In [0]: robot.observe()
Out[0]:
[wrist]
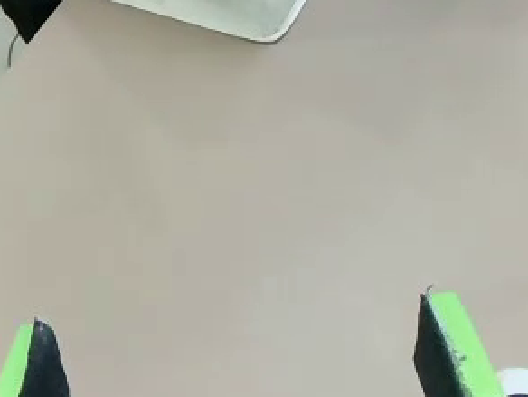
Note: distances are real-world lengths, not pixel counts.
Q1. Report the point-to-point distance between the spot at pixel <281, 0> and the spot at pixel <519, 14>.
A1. 27.7 cm

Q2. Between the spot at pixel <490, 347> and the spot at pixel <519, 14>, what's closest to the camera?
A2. the spot at pixel <490, 347>

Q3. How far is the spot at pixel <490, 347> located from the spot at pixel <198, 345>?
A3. 23.5 cm

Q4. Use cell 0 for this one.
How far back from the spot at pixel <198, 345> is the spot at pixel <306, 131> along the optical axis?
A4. 9.3 cm

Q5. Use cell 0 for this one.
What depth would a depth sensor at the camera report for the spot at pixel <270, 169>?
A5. 57.8 cm

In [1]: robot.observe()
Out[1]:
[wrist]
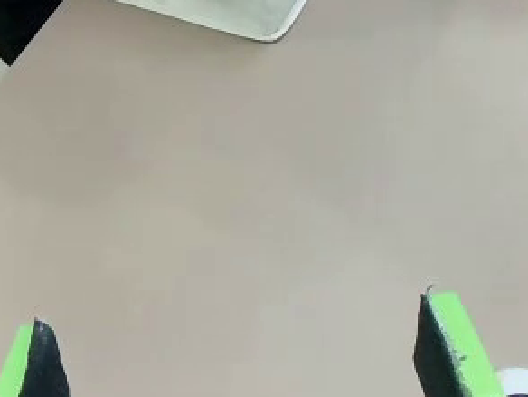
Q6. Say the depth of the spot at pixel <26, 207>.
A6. 55.6 cm

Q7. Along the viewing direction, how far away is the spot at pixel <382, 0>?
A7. 67.5 cm

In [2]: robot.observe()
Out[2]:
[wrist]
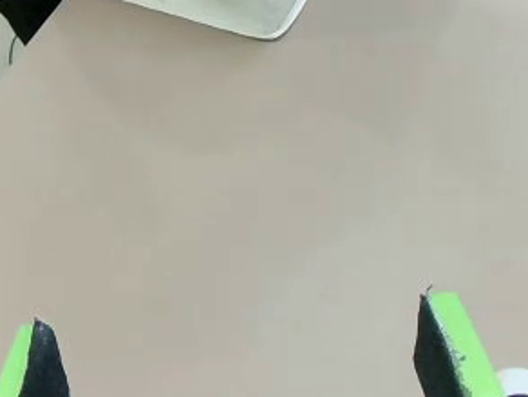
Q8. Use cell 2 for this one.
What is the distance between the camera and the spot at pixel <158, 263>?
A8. 53.3 cm

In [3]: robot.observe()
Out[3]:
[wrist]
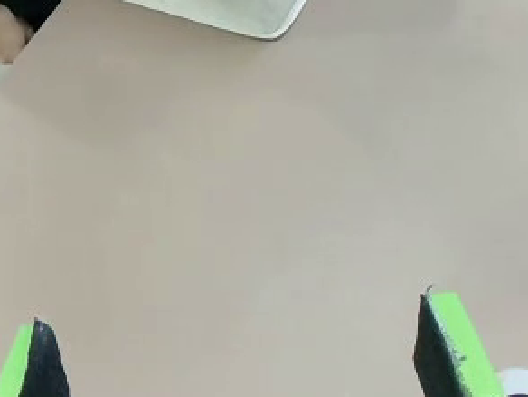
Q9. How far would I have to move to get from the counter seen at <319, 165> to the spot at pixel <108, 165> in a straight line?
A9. 18.8 cm

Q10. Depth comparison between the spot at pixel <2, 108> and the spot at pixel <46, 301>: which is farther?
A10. the spot at pixel <2, 108>

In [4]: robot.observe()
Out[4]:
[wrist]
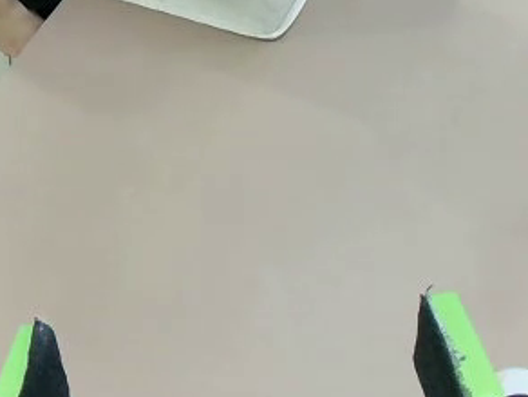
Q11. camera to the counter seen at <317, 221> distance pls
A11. 55.3 cm

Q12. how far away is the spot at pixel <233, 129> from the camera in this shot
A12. 59.5 cm

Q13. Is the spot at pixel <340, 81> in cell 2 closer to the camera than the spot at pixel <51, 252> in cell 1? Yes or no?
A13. no

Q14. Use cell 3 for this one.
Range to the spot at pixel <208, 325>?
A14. 51.0 cm

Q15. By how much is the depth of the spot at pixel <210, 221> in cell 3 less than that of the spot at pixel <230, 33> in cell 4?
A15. 9.7 cm

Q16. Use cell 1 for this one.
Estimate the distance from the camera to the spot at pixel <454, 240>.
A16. 54.8 cm

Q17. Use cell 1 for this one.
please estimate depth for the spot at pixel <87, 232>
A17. 54.6 cm

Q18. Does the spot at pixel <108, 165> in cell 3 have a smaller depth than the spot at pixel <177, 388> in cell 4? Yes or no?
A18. no

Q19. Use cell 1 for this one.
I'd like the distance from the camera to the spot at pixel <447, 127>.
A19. 60.0 cm

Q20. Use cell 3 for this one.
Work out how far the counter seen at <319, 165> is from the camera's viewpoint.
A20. 57.9 cm

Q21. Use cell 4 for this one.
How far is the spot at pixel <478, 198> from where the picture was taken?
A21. 56.5 cm

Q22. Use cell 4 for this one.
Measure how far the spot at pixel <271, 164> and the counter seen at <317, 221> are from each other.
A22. 6.8 cm

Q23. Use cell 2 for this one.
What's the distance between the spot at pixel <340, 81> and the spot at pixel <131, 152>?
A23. 21.2 cm

